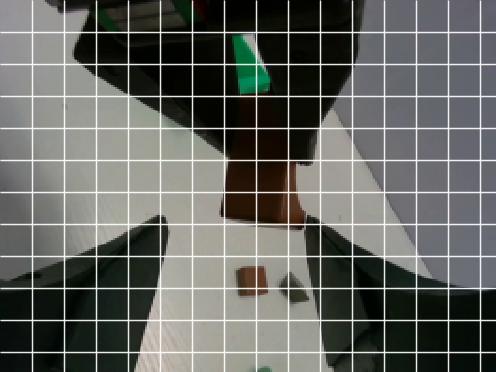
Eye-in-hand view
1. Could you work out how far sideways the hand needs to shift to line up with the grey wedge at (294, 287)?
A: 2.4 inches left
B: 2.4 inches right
B
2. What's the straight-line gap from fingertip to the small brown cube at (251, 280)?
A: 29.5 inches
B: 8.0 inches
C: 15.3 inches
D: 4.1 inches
B
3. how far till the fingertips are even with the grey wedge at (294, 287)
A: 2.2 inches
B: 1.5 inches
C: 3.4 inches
A
